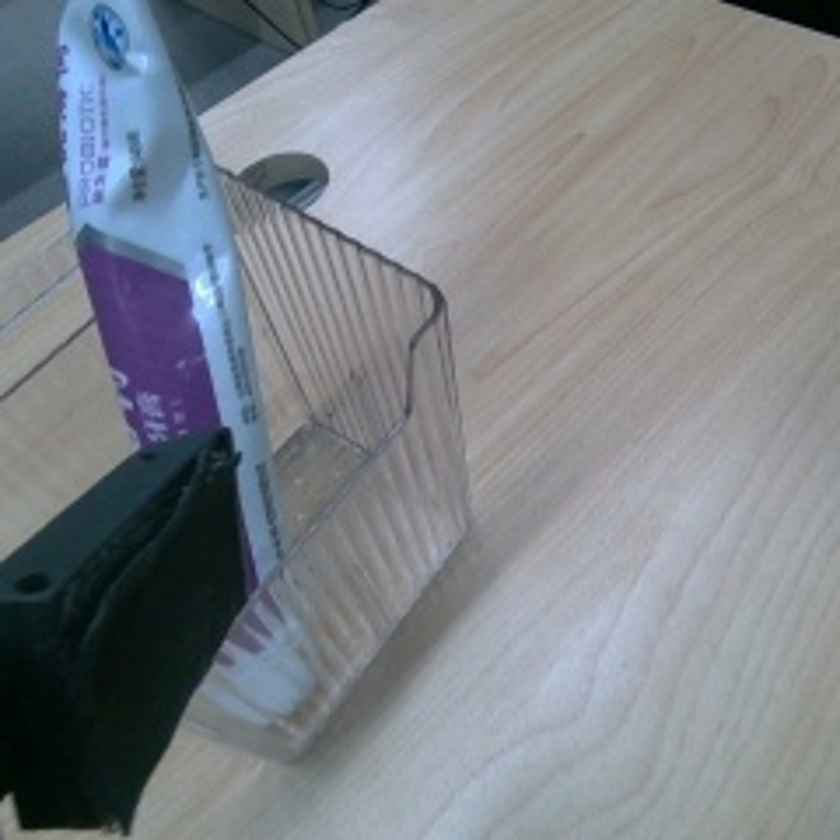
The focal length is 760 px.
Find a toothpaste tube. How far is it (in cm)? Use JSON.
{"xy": [148, 215], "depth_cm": 17.7}
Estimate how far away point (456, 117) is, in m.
0.383
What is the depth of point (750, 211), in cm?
32.2
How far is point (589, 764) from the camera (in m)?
0.213
